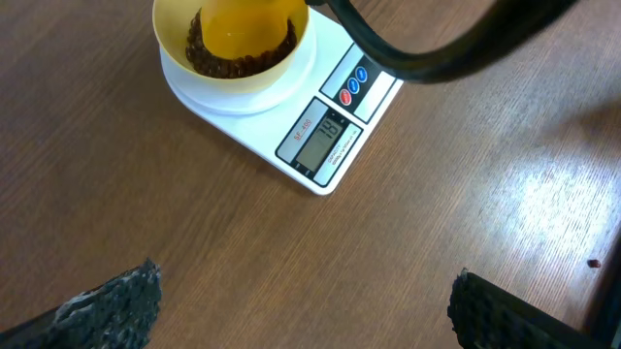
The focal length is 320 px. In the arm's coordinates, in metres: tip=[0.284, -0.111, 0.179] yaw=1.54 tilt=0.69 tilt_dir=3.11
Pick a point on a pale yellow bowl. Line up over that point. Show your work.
Pale yellow bowl: at (171, 32)
Where the gripper would land: (310, 263)
Gap right in the picture ~ -0.109 m
Gap up in the picture ~ 0.176 m
Picture right, in the arm's axes = (cos(yaw), sin(yaw)) = (cos(1.54), sin(1.54)) = (0.031, 1.000)
Picture up, in the arm's axes = (-sin(yaw), cos(yaw)) = (-1.000, 0.031)
Move = gap right * picture right + gap up * picture up = -0.109 * (0.031, 1.000) + 0.176 * (-1.000, 0.031) = (-0.179, -0.104) m
Target = tip + move = (0.284, -0.111) + (-0.179, -0.104) = (0.105, -0.215) m
Distance to move = sqrt((-0.179)**2 + (-0.104)**2) = 0.207 m
Lined up before the move (within 0.02 m)? 0.207 >= 0.02, so no
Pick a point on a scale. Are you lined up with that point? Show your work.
Scale: at (305, 122)
Where the gripper would land: (310, 263)
Gap right in the picture ~ -0.005 m
Gap up in the picture ~ 0.125 m
Picture right, in the arm's axes = (cos(yaw), sin(yaw)) = (cos(1.54), sin(1.54)) = (0.031, 1.000)
Picture up, in the arm's axes = (-sin(yaw), cos(yaw)) = (-1.000, 0.031)
Move = gap right * picture right + gap up * picture up = -0.005 * (0.031, 1.000) + 0.125 * (-1.000, 0.031) = (-0.125, -0.001) m
Target = tip + move = (0.284, -0.111) + (-0.125, -0.001) = (0.159, -0.112) m
Distance to move = sqrt((-0.125)**2 + (-0.001)**2) = 0.125 m
Lined up (within 0.02 m)? 0.125 >= 0.02, so no
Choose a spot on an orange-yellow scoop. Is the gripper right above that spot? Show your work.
Orange-yellow scoop: at (245, 23)
Where the gripper would land: (310, 263)
Gap right in the picture ~ -0.054 m
Gap up in the picture ~ 0.190 m
Picture right, in the arm's axes = (cos(yaw), sin(yaw)) = (cos(1.54), sin(1.54)) = (0.031, 1.000)
Picture up, in the arm's axes = (-sin(yaw), cos(yaw)) = (-1.000, 0.031)
Move = gap right * picture right + gap up * picture up = -0.054 * (0.031, 1.000) + 0.190 * (-1.000, 0.031) = (-0.192, -0.048) m
Target = tip + move = (0.284, -0.111) + (-0.192, -0.048) = (0.092, -0.159) m
Distance to move = sqrt((-0.192)**2 + (-0.048)**2) = 0.198 m
Lined up (within 0.02 m)? 0.198 >= 0.02, so no
